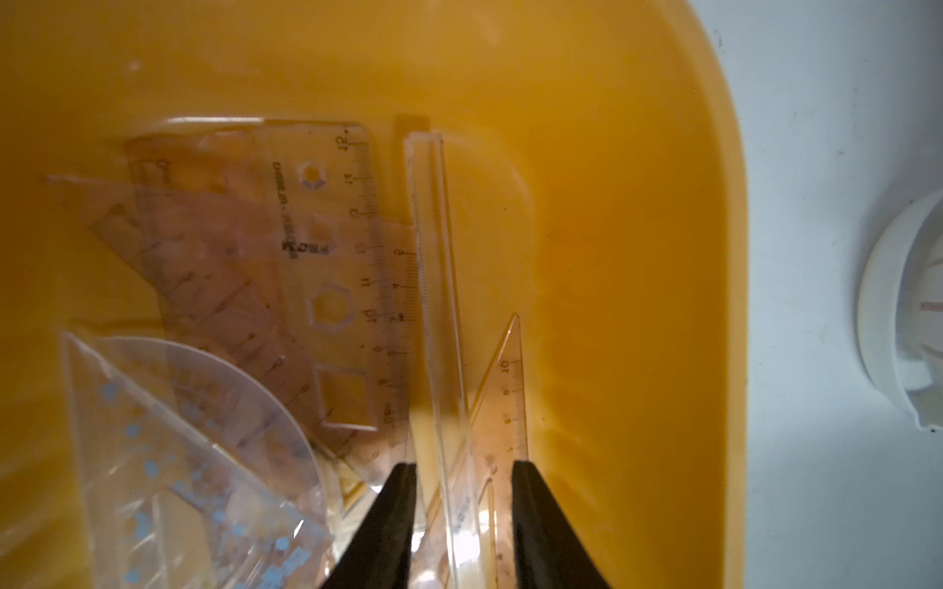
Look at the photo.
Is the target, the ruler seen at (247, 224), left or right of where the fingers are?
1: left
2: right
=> 1: left
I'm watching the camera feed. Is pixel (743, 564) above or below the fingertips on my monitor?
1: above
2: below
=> 2: below
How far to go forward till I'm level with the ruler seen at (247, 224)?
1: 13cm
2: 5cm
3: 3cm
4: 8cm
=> 3: 3cm
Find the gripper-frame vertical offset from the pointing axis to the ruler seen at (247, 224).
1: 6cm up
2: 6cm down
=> 1: 6cm up
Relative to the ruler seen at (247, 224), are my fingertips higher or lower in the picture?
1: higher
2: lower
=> 2: lower
